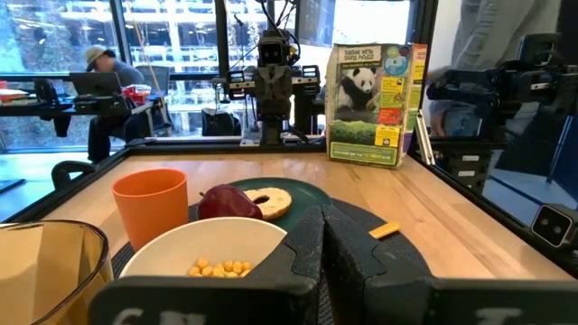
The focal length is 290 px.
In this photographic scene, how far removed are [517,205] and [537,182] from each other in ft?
2.042

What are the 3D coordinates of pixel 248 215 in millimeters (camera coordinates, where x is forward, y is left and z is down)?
(337, 49, 57)

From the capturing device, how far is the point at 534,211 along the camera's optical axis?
2.097 m

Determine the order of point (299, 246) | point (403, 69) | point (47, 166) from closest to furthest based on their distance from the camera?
1. point (299, 246)
2. point (403, 69)
3. point (47, 166)

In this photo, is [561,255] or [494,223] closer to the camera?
[561,255]

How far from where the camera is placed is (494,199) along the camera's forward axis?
7.498ft

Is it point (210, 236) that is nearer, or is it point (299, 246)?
point (299, 246)

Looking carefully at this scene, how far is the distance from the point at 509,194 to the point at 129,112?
2950 millimetres

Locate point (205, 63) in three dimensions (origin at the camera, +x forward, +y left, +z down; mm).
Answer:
(3373, 997, -1181)

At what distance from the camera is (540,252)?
1.250 ft

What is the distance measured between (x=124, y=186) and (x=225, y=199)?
0.109 meters

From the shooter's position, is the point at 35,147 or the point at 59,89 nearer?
the point at 59,89

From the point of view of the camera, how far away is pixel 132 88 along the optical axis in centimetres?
209.3

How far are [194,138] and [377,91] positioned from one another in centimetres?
51.5

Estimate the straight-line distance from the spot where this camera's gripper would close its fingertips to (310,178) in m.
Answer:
0.499

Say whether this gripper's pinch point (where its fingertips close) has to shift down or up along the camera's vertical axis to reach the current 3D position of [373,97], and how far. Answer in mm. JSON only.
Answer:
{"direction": "up", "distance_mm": 164}

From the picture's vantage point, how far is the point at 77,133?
3.327 meters

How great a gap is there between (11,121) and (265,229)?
4.312 m

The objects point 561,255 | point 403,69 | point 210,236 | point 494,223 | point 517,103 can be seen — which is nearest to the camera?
point 210,236

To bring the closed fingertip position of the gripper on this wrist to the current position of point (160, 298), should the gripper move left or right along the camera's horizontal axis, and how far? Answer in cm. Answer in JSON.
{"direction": "left", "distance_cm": 2.6}

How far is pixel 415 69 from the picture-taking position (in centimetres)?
58.4

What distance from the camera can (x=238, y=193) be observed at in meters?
0.356

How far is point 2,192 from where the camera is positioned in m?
2.514

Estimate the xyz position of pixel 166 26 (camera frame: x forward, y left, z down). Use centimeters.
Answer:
(323.0, 139.1, -154.9)

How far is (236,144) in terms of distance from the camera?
76.4 centimetres

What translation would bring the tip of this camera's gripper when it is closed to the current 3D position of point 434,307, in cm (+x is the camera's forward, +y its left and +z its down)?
(-7.4, -0.8, -0.2)

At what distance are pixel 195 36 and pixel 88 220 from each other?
130.78 inches
